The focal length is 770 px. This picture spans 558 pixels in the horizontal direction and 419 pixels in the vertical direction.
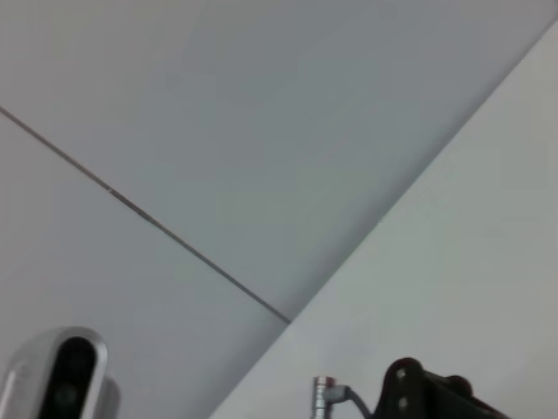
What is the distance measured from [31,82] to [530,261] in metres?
0.407

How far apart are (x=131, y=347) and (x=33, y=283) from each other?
107 mm

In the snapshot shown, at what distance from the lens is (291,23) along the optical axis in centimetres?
66.9

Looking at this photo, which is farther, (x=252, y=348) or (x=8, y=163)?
(x=252, y=348)

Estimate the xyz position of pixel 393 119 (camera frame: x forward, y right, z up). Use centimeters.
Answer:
(72.4, 10.8, 8.6)

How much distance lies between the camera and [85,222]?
66.7cm

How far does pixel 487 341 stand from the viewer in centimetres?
52.9

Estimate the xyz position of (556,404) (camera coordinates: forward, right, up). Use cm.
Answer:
(45.6, 16.4, -11.6)

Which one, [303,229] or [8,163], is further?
[303,229]

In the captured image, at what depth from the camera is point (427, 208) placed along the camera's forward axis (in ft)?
2.258

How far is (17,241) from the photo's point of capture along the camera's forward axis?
25.75 inches

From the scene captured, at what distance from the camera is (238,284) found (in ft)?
2.396

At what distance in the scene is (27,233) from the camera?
2.148 feet

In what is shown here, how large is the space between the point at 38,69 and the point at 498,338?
40.4 cm

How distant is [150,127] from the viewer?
65.9 cm

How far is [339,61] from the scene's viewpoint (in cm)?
69.2

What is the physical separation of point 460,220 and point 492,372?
0.534 feet

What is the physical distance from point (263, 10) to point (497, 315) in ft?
1.046

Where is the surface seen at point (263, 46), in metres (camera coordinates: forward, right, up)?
(0.667, -0.014, 0.141)

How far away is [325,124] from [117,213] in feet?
0.663
